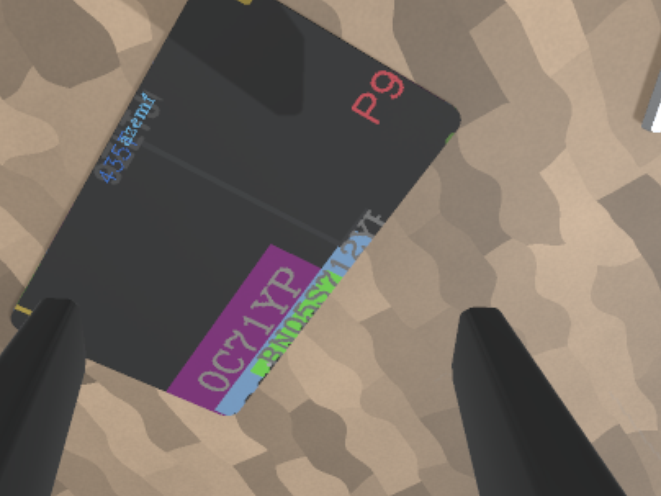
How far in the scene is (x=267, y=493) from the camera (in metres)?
0.19

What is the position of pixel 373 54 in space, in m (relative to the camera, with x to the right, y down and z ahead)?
(0.008, -0.034, 0.136)

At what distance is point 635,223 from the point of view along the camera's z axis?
161 millimetres

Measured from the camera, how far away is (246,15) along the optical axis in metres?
0.13

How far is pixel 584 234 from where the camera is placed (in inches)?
6.34

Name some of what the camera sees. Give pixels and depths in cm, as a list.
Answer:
- card (234, 195): 14.7 cm

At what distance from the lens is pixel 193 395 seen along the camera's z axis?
0.17 metres

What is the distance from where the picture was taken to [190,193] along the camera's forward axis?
0.15 metres

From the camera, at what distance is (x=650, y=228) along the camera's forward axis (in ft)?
0.53

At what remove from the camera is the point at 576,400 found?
0.19 m

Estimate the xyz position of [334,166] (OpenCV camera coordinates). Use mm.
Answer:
(1, -15, 146)
